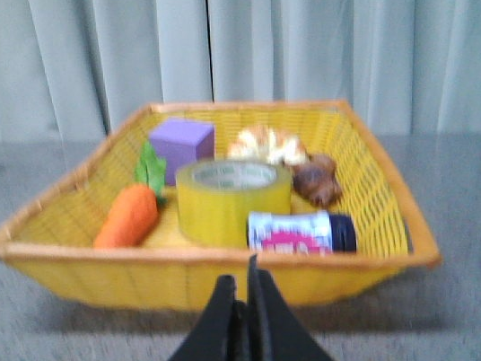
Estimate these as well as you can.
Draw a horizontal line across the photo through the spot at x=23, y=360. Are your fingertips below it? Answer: no
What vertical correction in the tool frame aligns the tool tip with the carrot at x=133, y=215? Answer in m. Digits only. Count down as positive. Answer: 0.093
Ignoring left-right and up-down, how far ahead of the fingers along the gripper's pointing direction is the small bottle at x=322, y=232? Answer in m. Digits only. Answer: 0.187
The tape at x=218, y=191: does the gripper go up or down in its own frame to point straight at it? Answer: down
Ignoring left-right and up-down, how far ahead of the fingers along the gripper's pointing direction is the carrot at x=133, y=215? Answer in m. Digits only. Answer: 0.265
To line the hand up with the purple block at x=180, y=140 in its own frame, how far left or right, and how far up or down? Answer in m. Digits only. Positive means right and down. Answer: -0.068, 0.054
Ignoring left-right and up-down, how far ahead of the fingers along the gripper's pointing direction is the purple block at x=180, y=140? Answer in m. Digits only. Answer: 0.379
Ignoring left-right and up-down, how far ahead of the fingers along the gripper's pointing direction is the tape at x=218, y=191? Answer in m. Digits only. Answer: 0.252
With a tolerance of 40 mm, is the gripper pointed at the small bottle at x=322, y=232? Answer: no
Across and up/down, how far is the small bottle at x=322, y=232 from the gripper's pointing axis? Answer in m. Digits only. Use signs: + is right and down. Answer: 0.057, 0.071
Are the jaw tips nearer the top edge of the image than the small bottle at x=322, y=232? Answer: no
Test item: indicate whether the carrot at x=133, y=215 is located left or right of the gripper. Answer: left
